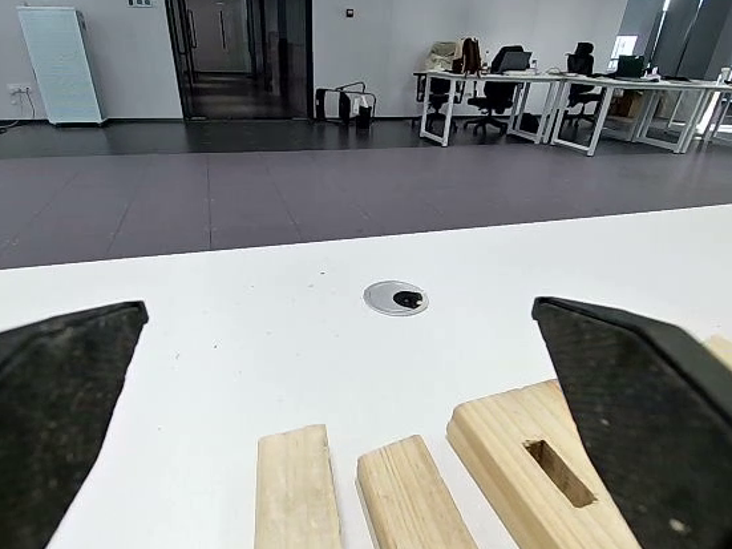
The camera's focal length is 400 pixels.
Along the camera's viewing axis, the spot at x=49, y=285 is 39.1 cm out.
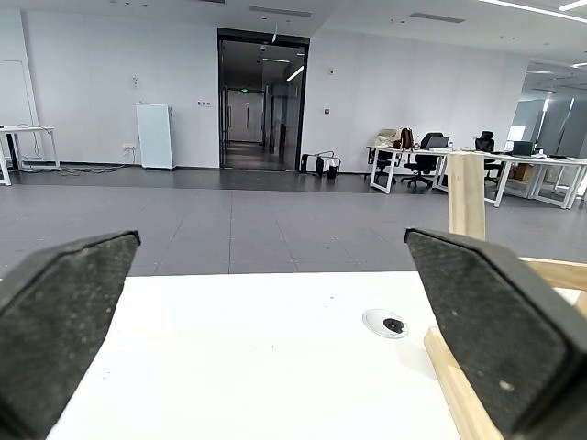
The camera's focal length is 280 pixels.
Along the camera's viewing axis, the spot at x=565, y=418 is 4.4 cm out.
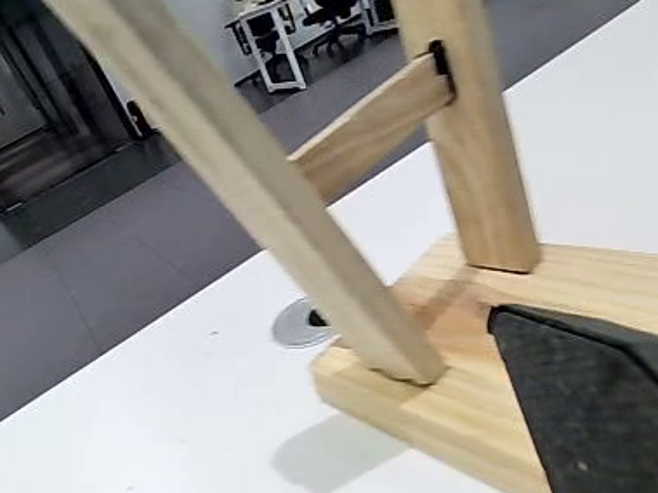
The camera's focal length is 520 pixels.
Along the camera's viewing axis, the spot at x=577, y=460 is 7.4 cm out.
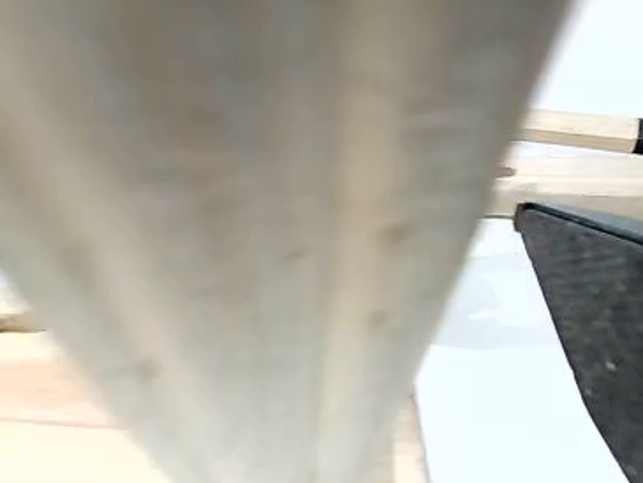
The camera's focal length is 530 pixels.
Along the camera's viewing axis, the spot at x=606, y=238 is 8.0 cm out.
